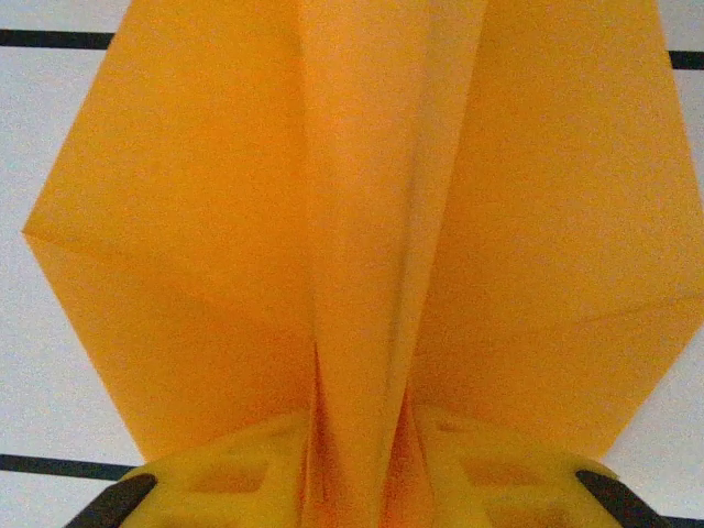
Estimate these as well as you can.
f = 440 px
Input: What is the depth value of pixel [427, 428]? Roughly is fine.
Output: That's 77 mm.
Input: What is the depth value of pixel [618, 205]? Roughly is fine.
Output: That's 97 mm.
Input: What is the depth value of pixel [235, 138]? Roughly is fine.
Output: That's 102 mm.
Input: What is the depth value of pixel [205, 479]? Roughly is fine.
Output: That's 69 mm.
Input: What is the depth value of pixel [125, 171]? Roughly is fine.
Output: That's 105 mm.
